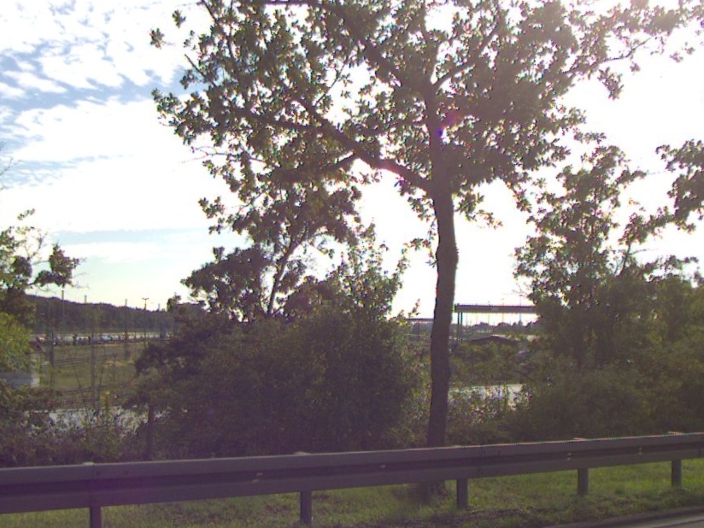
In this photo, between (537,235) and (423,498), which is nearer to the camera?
(423,498)

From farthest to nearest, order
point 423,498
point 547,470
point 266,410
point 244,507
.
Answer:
point 266,410
point 547,470
point 423,498
point 244,507

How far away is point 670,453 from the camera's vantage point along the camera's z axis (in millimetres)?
11132

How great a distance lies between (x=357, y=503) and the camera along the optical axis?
8.13 metres

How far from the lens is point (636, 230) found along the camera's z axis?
21169 mm

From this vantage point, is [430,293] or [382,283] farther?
[382,283]

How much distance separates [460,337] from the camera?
22204mm

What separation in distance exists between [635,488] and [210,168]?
20.7 feet

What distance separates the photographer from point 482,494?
357 inches

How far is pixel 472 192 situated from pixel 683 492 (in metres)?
4.43

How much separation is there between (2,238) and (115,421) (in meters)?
3.38

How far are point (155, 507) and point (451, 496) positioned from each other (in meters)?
3.06

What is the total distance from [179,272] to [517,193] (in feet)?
36.9

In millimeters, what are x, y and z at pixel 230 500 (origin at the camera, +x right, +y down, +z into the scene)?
(-1187, 2212, 7977)

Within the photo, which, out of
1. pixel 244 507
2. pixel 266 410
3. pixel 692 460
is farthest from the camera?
pixel 692 460

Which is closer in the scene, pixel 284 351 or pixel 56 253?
pixel 284 351

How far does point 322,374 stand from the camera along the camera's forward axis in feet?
40.1

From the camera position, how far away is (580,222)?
21.7 meters

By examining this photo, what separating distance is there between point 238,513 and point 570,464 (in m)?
4.27

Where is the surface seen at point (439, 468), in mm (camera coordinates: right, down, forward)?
(817, 1853, 7937)

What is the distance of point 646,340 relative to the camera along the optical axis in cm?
2553

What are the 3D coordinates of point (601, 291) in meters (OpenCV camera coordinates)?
(5.54, 0.66, 19.79)

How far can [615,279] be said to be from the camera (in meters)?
19.9
